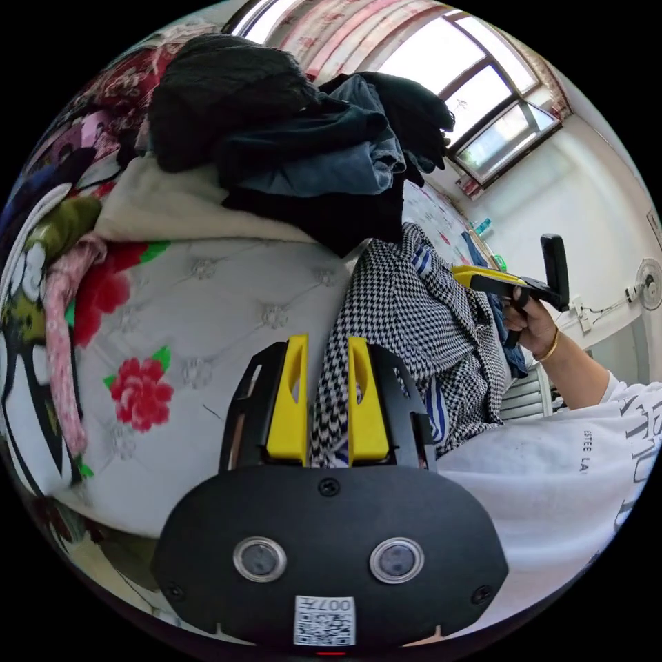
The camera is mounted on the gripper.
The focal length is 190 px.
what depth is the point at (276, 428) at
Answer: The camera is 68 millimetres from the point at (276, 428).
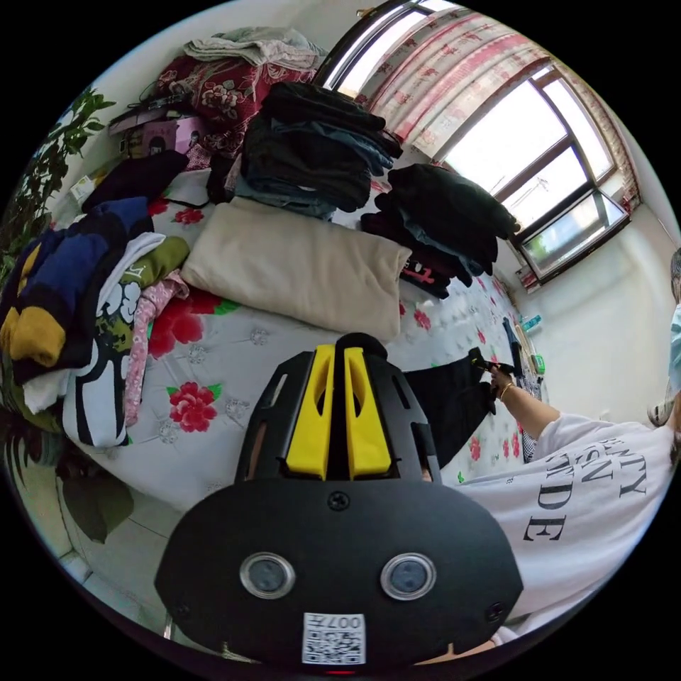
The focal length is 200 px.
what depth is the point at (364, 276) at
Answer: The camera is 462 millimetres from the point at (364, 276).
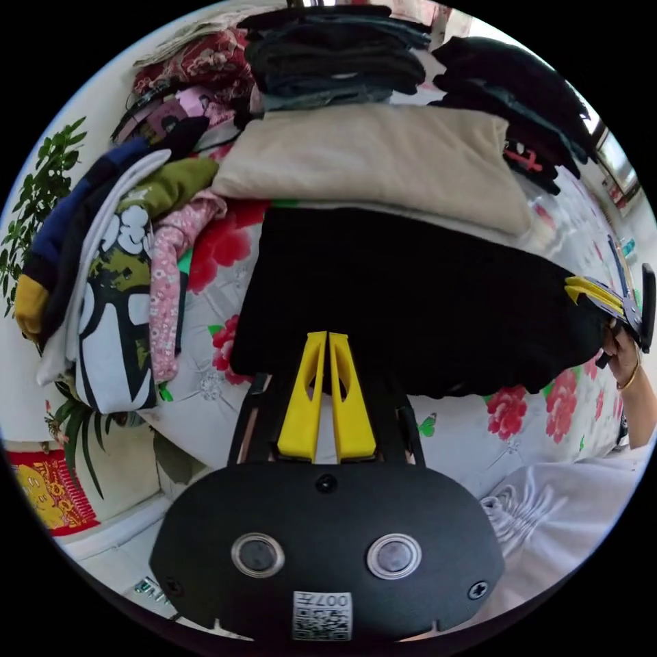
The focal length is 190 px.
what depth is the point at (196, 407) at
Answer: The camera is 171 millimetres from the point at (196, 407).
